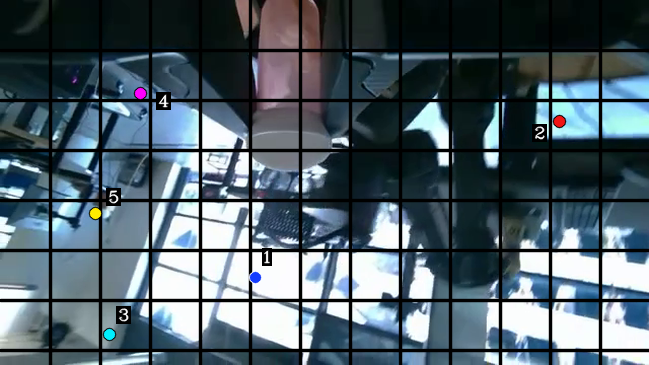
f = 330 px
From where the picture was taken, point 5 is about 3.23 m away.
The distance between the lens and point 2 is 0.73 m.
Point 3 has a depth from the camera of 4.51 m.
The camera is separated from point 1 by 4.26 m.
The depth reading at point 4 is 3.13 m.
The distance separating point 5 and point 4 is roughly 1.26 m.
